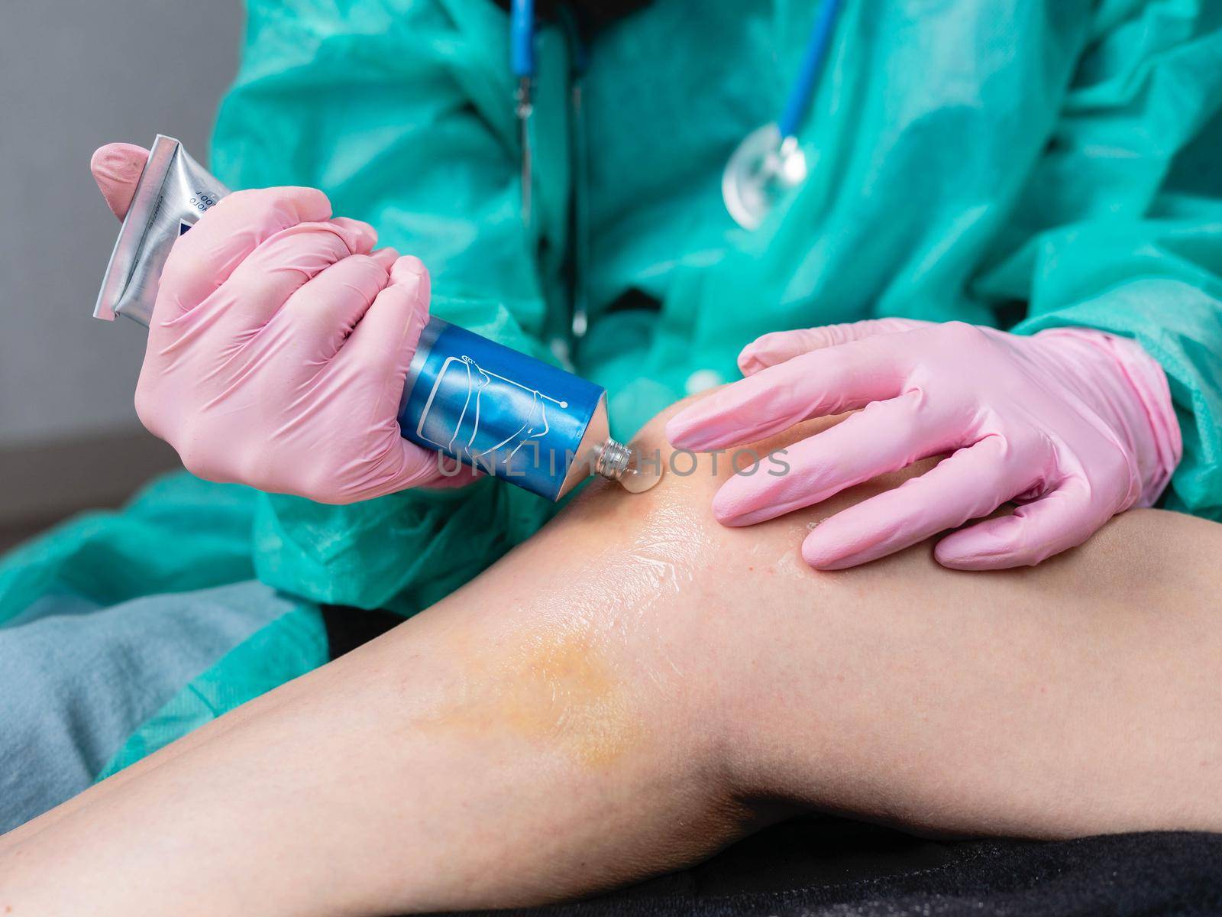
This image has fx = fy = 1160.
The longest visible dimension of the blue ointment tube at pixel [443, 371] is 16.9 cm.
The nearer to the camera, of the stethoscope chest piece and the blue ointment tube at pixel [443, 371], is the blue ointment tube.
